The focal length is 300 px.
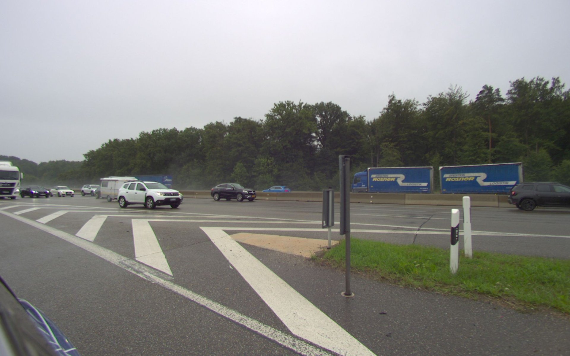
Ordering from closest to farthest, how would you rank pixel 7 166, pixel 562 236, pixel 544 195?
pixel 562 236 → pixel 544 195 → pixel 7 166

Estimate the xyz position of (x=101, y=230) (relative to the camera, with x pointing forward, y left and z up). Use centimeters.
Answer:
(874, 529, -154)

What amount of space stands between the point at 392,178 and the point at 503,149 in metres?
39.6

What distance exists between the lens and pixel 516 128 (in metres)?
69.4

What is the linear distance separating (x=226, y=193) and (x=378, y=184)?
21.1 meters

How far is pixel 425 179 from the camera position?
36.2 meters

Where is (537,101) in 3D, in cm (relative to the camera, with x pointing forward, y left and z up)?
(6639, -5750, 1636)

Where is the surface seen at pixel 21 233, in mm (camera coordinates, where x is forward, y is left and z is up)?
(8681, 7591, -1612)

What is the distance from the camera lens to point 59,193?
39473 mm

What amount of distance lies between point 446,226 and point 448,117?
79.4m

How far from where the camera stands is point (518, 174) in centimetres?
3167

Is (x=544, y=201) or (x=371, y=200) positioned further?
(x=371, y=200)

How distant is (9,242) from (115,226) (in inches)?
102

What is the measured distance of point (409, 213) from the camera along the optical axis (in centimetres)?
1447

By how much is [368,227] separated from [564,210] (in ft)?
47.9

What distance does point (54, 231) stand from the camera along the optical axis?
8.76 meters

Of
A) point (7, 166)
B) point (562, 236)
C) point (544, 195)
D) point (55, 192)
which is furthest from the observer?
point (55, 192)

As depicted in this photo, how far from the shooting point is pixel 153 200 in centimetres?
1701

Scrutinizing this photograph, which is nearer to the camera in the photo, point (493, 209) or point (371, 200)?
point (493, 209)

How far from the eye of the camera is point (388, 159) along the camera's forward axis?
72185mm

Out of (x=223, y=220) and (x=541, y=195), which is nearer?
(x=223, y=220)

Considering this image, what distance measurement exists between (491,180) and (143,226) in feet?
119

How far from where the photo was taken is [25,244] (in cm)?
707
